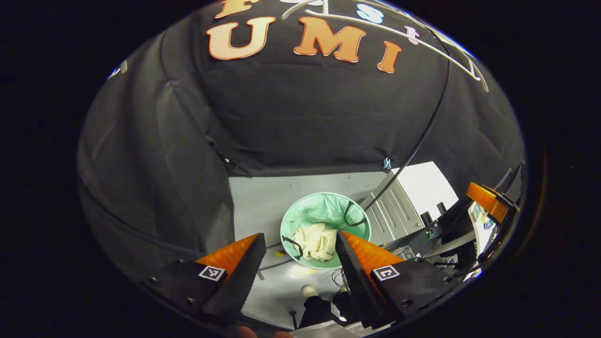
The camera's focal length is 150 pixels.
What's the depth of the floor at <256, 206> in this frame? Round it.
Close to 112 cm.

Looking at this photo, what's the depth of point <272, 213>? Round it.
I'd say 110 cm.

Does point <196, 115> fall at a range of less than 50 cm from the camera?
Nope

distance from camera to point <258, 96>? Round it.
Depth: 72 cm.

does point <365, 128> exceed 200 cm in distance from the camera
Nope

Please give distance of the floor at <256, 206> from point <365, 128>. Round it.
Around 106 cm, point to point.

